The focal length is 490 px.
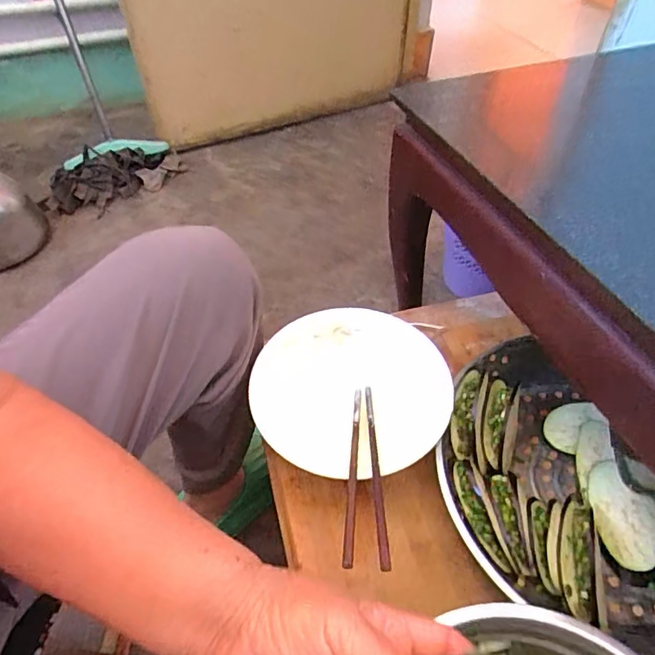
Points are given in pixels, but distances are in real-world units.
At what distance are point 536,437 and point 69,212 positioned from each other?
1227 mm

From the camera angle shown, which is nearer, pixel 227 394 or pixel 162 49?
pixel 227 394

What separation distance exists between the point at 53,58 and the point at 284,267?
0.96 m

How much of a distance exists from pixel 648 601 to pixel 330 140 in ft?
4.75

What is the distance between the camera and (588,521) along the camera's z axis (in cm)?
40.4

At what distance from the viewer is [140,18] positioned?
4.150ft

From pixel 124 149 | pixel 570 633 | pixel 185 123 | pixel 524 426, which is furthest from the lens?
pixel 185 123

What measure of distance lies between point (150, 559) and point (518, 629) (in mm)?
254

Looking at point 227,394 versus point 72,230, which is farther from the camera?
point 72,230

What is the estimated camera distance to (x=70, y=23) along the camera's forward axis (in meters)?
1.33

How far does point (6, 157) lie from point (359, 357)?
1425mm

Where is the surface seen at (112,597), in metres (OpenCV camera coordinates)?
(-0.118, 0.148, 0.267)

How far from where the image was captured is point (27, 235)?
45.03 inches

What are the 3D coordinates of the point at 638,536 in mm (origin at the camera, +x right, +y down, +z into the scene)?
(270, 181, 421)

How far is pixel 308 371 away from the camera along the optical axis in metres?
0.50

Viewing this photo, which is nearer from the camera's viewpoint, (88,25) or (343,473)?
(343,473)

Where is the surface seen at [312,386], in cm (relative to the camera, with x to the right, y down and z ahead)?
(-1.5, 5.9, 48.7)

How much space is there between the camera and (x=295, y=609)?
0.25 meters

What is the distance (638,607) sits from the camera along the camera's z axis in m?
0.40

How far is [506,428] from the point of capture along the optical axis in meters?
0.46

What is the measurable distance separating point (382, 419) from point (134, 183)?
3.788ft

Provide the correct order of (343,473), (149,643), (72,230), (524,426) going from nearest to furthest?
(149,643) → (343,473) → (524,426) → (72,230)

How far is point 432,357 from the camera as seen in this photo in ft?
1.59
